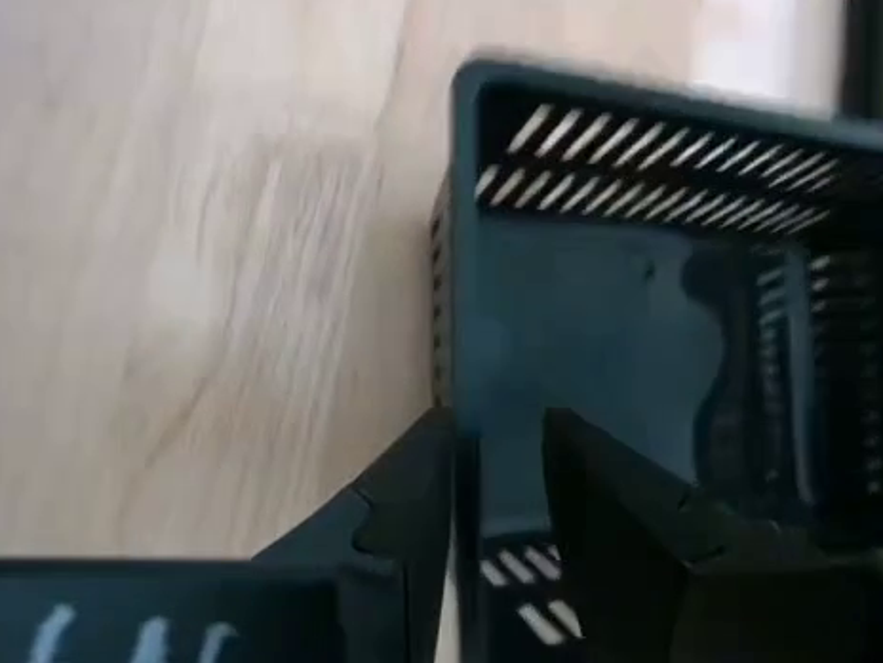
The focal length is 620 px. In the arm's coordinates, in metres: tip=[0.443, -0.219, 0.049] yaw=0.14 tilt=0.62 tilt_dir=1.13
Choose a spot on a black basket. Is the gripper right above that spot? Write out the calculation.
Black basket: at (720, 282)
Spot straight below the gripper: (410, 428)
Offset right in the image ≈ 0.093 m
Offset up in the image ≈ 0.041 m
Image right, in the arm's axes = (cos(yaw), sin(yaw)) = (cos(0.14), sin(0.14)) = (0.990, 0.140)
Image up, in the arm's axes = (-sin(yaw), cos(yaw)) = (-0.140, 0.990)
Move = offset right × image right + offset up × image up = 0.093 × (0.990, 0.140) + 0.041 × (-0.140, 0.990) = (0.086, 0.054) m
New position = tip + move = (0.443, -0.219) + (0.086, 0.054) = (0.529, -0.165) m
Distance to move = √(0.086² + 0.054²) = 0.102 m
Lined up (within 0.02 m)? 0.102 ≥ 0.02, so no
